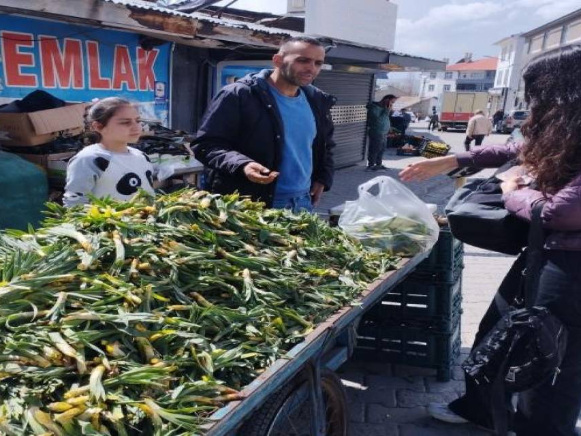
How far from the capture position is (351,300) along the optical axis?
2311 mm

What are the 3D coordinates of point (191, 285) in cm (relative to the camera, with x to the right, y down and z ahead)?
(-35, 24, 196)

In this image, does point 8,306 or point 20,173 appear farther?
point 20,173

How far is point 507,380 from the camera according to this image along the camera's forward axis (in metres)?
2.60

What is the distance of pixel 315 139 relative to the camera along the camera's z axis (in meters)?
3.83

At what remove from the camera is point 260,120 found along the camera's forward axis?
3413mm

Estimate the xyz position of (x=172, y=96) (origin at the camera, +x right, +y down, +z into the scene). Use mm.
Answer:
(-1781, -1838, 8227)

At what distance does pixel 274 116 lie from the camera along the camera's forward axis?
342 cm

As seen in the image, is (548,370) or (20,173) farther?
(20,173)

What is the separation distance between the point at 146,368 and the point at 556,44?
52.4 m

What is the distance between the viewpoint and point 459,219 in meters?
2.77

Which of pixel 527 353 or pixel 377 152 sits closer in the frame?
pixel 527 353

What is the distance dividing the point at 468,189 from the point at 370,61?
894cm

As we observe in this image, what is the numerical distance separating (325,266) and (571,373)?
1.27 m

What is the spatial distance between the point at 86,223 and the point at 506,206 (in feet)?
6.13

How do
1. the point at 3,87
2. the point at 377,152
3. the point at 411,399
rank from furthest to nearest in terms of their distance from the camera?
the point at 377,152 → the point at 3,87 → the point at 411,399

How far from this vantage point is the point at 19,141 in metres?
4.84

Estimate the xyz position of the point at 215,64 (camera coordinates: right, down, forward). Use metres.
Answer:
(-1.22, -2.50, 8.92)

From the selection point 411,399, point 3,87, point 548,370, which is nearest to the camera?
point 548,370

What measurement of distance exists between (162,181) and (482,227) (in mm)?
3973

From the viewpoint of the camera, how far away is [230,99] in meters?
3.38

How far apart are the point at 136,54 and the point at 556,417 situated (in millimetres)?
6257

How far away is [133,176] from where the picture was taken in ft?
10.8
